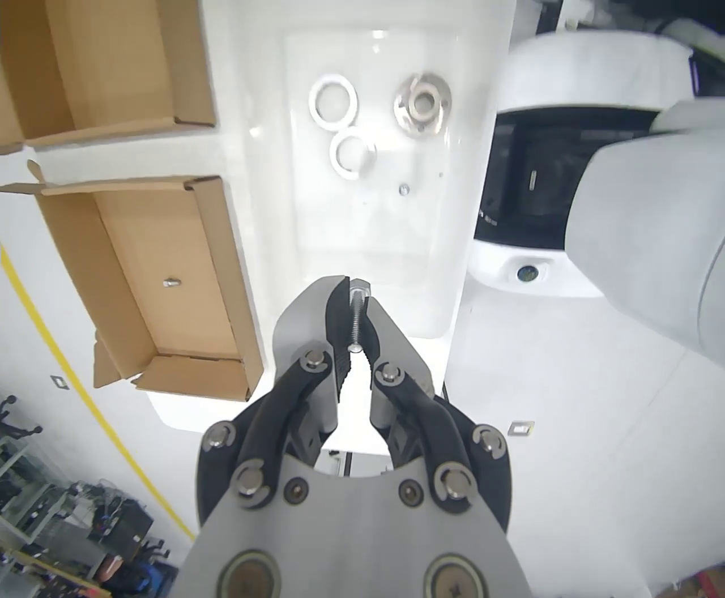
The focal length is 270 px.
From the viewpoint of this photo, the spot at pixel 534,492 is 174.3 cm away.
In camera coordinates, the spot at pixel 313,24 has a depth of 24.4 cm.
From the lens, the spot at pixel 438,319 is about 39.0 cm away.
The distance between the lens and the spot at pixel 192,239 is 36.9 cm.
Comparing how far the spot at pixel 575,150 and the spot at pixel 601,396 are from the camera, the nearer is the spot at pixel 575,150.
